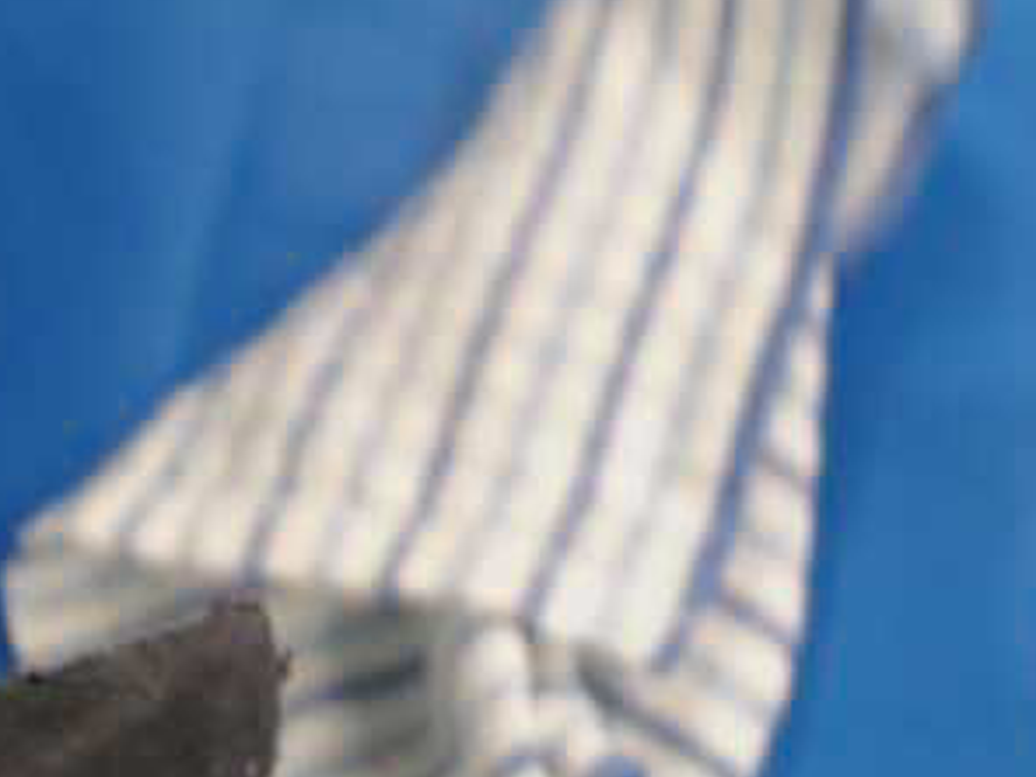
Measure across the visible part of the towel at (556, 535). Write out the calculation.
True size ≈ 13.5 cm
Edges: (177, 395), (804, 628)
Size in pixels = √((804 − 177)² + (628 − 395)²) = 669 px
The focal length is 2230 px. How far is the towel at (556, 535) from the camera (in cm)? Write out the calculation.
Depth = focal length × true size / size in pixels = 2230 × 13.5 / 669 = 45.0 cm
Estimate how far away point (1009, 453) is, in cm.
44.6
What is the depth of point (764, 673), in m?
0.42
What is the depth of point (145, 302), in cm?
46.2
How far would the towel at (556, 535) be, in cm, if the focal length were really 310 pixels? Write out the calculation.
Depth = focal length × true size / size in pixels = 310 × 13.5 / 669 = 6.3 cm
